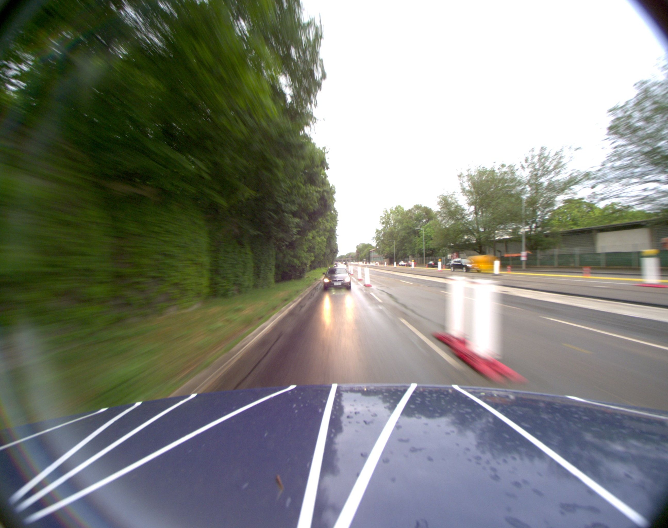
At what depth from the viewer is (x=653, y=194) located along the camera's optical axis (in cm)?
1918

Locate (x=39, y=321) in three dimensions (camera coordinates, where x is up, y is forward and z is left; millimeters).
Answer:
(-888, 3786, 4767)

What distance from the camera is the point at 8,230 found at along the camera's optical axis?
343cm

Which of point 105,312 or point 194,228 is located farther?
point 194,228

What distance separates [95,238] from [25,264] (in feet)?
8.85

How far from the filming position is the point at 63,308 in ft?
14.0

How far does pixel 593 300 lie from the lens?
8776mm

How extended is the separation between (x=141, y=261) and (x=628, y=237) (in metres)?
49.7

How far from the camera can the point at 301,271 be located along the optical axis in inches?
988

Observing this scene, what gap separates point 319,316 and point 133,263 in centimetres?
556

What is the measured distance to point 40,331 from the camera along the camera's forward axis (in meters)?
3.79

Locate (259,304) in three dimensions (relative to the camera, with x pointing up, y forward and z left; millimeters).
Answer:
(-1410, 8828, 2838)

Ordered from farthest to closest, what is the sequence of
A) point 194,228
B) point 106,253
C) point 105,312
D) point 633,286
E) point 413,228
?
point 413,228, point 633,286, point 194,228, point 106,253, point 105,312

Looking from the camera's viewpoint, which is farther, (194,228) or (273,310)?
(194,228)

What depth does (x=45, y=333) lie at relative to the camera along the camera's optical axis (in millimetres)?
3870

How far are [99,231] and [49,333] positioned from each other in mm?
2830

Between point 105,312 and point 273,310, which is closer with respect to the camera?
point 105,312

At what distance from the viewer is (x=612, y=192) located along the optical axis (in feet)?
63.6

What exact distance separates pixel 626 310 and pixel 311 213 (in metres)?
17.6

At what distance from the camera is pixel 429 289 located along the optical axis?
1514cm

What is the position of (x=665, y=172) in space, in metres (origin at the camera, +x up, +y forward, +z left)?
(7.20, 17.97, -25.33)

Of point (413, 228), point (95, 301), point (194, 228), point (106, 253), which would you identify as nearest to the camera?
point (95, 301)

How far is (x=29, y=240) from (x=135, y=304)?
11.6 ft
